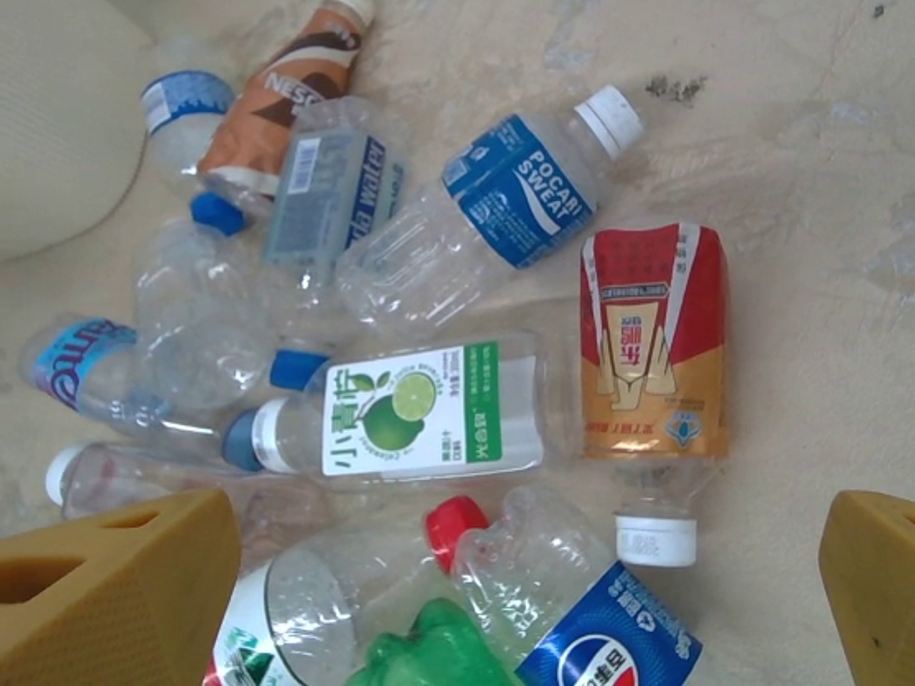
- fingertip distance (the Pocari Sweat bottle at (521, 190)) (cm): 20.7
